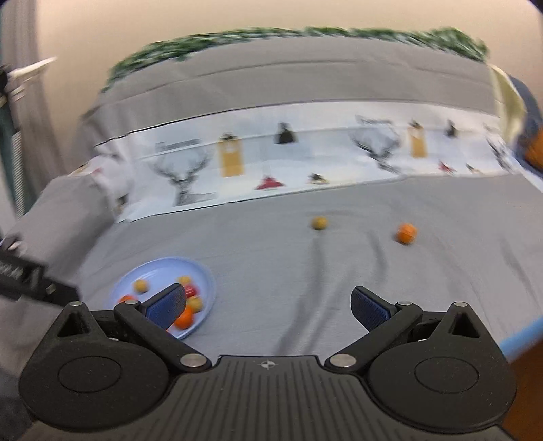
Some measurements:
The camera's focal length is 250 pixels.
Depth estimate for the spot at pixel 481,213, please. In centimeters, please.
47.4 centimeters
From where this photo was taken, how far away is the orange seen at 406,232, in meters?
0.439 meters
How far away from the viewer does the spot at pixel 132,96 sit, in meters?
0.638 meters
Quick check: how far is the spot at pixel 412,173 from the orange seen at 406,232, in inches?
13.7 inches
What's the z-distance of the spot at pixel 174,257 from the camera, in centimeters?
49.0 centimeters
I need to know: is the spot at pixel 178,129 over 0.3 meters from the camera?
yes
